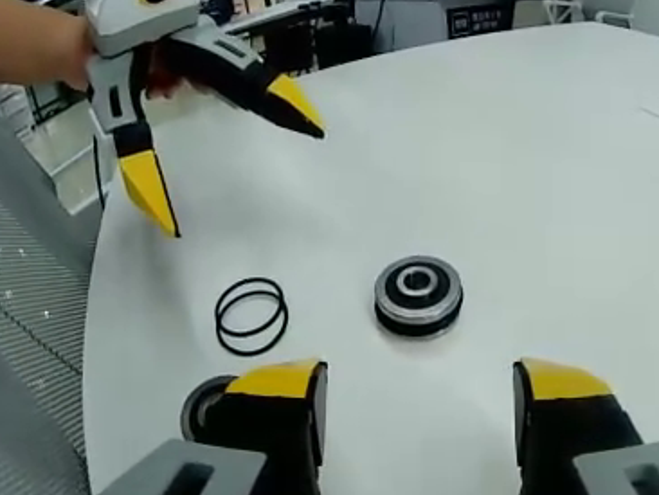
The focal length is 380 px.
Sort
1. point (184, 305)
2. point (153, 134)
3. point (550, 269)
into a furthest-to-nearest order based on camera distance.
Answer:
point (153, 134) → point (184, 305) → point (550, 269)

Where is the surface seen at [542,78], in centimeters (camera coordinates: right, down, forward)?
(28.0, -22.2, 41.1)

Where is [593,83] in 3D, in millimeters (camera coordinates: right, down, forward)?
(342, -209, 376)

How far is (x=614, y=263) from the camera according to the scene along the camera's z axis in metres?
0.17

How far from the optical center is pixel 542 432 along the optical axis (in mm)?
60

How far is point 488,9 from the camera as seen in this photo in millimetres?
1788

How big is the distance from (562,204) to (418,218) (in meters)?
0.10

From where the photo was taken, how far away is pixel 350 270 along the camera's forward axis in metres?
0.22

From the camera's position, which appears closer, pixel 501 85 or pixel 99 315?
pixel 99 315

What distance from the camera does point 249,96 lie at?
8.99 inches

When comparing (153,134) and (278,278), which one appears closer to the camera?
(278,278)

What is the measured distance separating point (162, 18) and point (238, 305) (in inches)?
7.12

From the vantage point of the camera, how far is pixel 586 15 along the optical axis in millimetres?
1591

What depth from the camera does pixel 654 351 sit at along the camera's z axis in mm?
125

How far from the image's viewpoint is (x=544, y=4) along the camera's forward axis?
1693 millimetres

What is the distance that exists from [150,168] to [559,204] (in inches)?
9.88

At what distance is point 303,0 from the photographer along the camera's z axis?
0.65m

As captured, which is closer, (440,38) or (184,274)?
(184,274)

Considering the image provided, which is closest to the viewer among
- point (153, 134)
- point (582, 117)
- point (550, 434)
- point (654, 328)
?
point (550, 434)

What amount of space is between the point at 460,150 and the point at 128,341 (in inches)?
11.55

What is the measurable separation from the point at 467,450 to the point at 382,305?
7.8 cm

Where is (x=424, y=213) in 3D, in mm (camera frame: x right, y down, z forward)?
(63, -22, 248)

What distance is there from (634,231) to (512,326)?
0.372 ft
